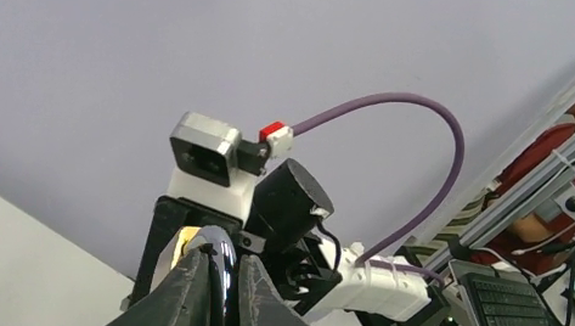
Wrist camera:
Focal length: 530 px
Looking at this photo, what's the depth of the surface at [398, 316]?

61.3 centimeters.

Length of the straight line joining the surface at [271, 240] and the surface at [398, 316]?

27.0 centimeters.

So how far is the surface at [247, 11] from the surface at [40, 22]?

30.8 centimeters.

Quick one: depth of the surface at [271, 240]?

41.5 centimeters.

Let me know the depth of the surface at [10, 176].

86.8 centimeters.

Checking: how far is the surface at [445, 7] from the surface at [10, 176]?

74.7 centimeters.

